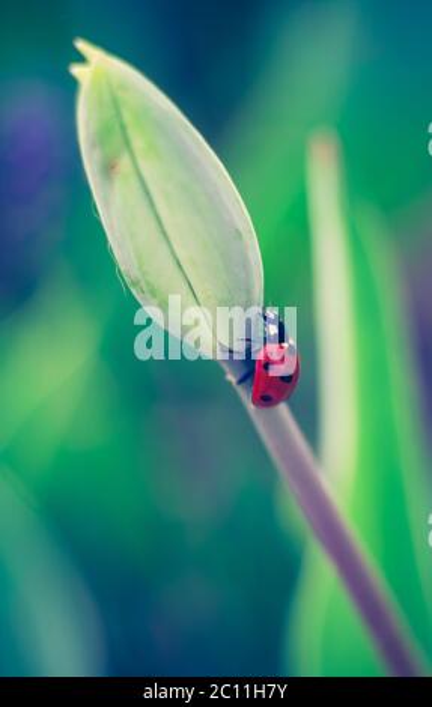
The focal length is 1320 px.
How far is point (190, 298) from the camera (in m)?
0.104
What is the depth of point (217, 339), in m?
0.106
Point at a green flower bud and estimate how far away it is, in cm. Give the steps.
Pixel: (161, 194)
Edges: (77, 41), (225, 342)
Size in the image = sqrt((225 - 77)**2 + (342 - 41)**2) = 335 px
Actual size ~ 2.6 cm
Distance from the camera = focal length * actual size / size in the image = 1320 * 2.6 / 335 = 10.2 cm
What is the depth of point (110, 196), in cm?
10.2
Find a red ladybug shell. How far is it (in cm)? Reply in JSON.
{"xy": [274, 375], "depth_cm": 11.3}
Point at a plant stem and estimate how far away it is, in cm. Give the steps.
Pixel: (330, 528)
Edges: (231, 360), (414, 673)
Size in the image = sqrt((414 - 231)**2 + (673 - 360)**2) = 363 px
Actual size ~ 3.3 cm
Distance from the camera = focal length * actual size / size in the image = 1320 * 3.3 / 363 = 12.0 cm
